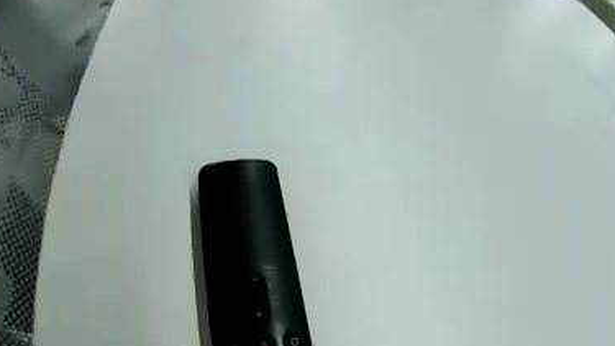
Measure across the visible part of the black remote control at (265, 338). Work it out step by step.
Actual span: about 3.4 cm
Opposite edges: (212, 345), (308, 334)
Span in the image = sqrt((308 - 212)^2 + (345 - 334)^2) = 97 px
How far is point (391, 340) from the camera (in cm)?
13.8
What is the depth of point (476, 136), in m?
0.197
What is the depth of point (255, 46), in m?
0.231
